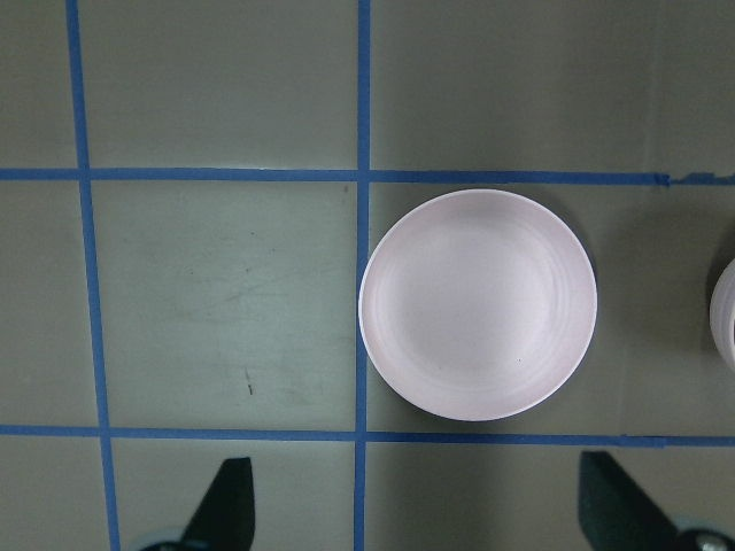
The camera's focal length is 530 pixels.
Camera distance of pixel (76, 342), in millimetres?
488 mm.
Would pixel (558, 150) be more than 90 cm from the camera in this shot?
No.
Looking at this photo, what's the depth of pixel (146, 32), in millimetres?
439 mm.
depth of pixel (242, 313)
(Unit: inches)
18.9 in.
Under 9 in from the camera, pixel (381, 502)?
No.
